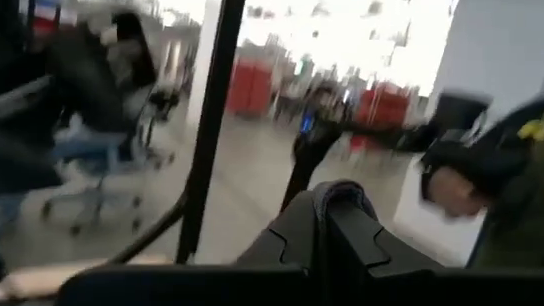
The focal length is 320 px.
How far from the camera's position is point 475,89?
8.686 ft

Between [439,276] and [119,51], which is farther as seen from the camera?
[119,51]

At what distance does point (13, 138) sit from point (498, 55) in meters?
3.171

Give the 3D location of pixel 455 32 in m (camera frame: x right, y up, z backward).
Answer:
(1.681, 1.104, -2.849)

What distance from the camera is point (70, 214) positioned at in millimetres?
2420

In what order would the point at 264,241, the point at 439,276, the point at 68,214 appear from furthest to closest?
the point at 68,214, the point at 264,241, the point at 439,276

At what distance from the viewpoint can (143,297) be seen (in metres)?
0.036

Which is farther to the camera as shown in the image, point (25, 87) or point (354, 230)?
point (25, 87)

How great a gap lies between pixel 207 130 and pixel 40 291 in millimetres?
463

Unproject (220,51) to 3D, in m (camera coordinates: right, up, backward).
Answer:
(-0.096, 0.191, -0.611)

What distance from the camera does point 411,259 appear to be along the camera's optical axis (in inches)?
2.37

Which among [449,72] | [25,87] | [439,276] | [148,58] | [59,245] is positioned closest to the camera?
[439,276]

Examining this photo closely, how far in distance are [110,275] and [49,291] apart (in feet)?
2.672

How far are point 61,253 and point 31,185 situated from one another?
88.94 inches

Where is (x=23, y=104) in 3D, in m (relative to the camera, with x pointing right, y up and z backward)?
(-0.133, 0.026, -0.177)

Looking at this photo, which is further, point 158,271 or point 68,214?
point 68,214

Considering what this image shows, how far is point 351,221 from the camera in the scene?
7.9 cm

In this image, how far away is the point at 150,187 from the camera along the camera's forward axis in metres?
3.162

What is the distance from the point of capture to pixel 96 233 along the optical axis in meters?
2.275

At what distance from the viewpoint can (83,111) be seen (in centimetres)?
19.0

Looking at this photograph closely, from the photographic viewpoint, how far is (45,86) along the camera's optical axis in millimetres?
184

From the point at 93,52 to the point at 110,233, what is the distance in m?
2.444

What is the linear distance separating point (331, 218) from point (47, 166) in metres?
0.141
